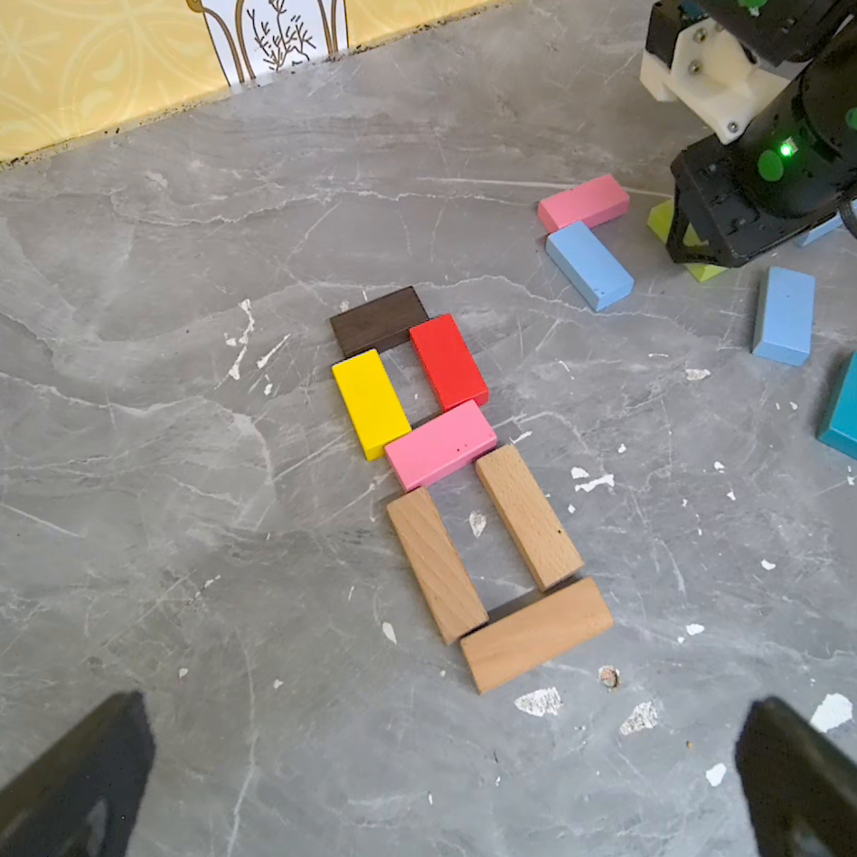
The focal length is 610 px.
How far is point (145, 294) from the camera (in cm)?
43.0
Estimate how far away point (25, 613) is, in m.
0.327
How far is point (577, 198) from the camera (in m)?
0.436
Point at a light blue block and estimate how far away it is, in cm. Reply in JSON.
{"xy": [581, 254], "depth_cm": 41.2}
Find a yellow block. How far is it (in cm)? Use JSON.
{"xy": [370, 397], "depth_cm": 36.6}
